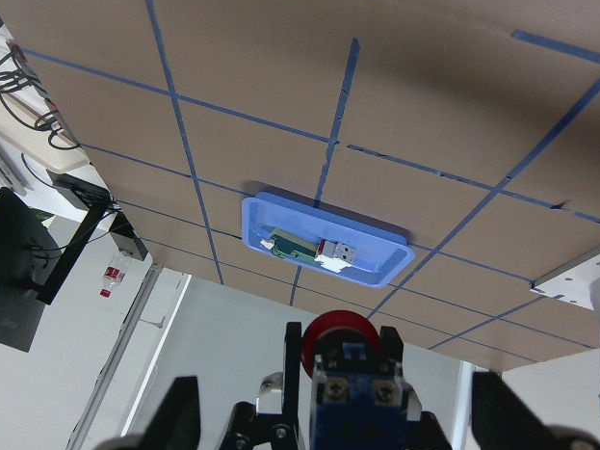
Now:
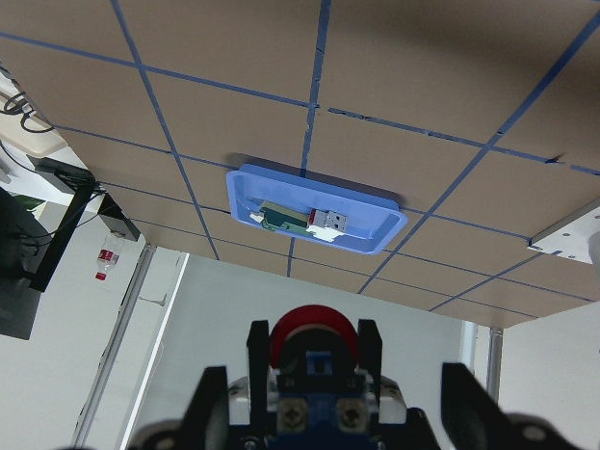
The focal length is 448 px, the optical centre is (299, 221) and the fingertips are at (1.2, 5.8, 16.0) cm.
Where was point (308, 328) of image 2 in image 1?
[339, 329]
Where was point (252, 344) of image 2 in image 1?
[289, 341]
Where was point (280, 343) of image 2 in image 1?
[312, 341]
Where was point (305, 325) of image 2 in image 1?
[336, 326]
